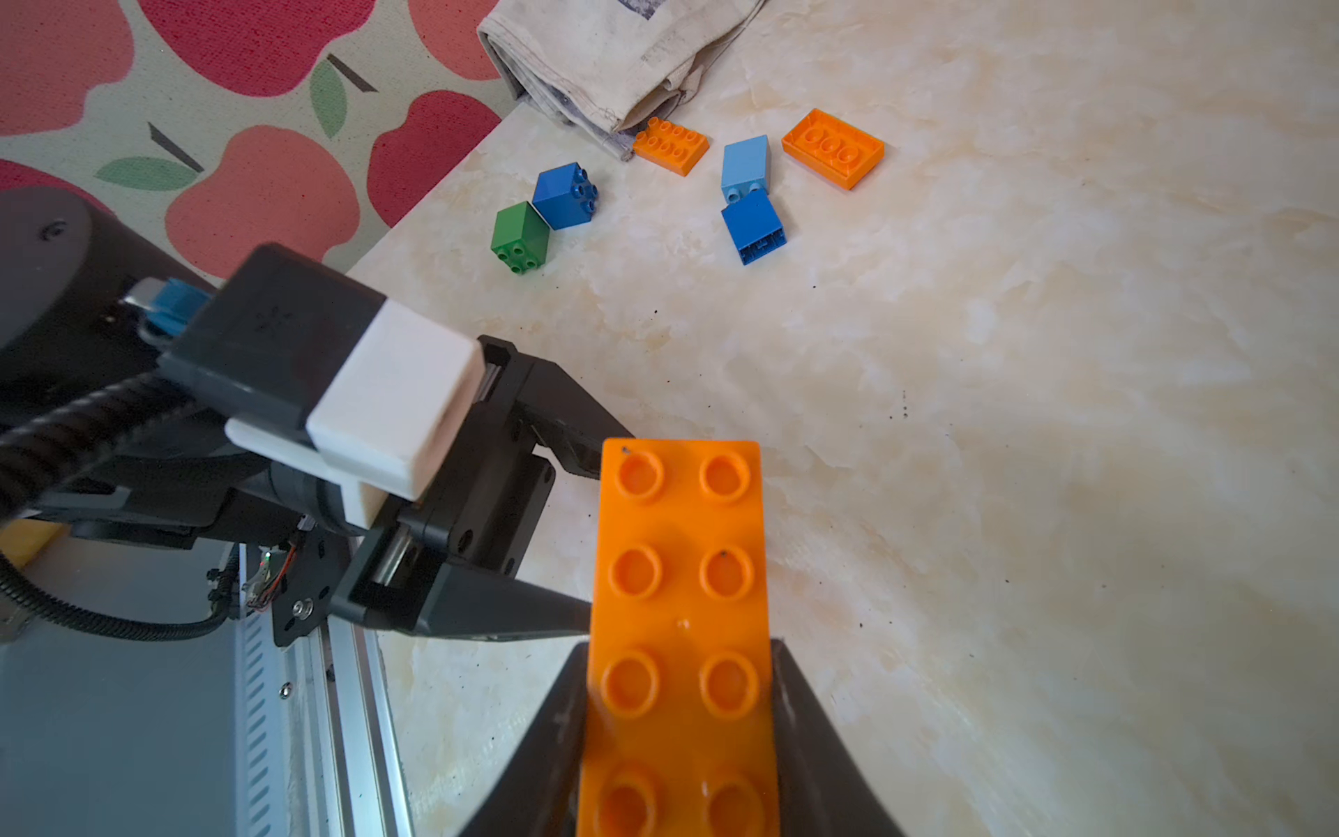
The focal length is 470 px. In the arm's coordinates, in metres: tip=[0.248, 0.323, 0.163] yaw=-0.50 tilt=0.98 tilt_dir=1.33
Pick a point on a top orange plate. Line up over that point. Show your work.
Top orange plate: pixel (681, 565)
Where the gripper would land: (676, 671)
Gap right in the image ≈ 0.008 m
Gap up in the image ≈ 0.017 m
Image right, in the arm's axes = (cos(yaw), sin(yaw)) = (cos(-0.50), sin(-0.50)) = (0.878, -0.479)
Image up, in the arm's axes = (-sin(yaw), cos(yaw)) = (0.479, 0.878)
Move = gap right × image right + gap up × image up = 0.008 × (0.878, -0.479) + 0.017 × (0.479, 0.878) = (0.015, 0.011) m
Goal = tip + move = (0.248, 0.323) + (0.015, 0.011) = (0.263, 0.334) m
Length of the move = √(0.015² + 0.011²) = 0.019 m
Lined up to begin with (within 0.02 m)? 0.019 < 0.02, so yes
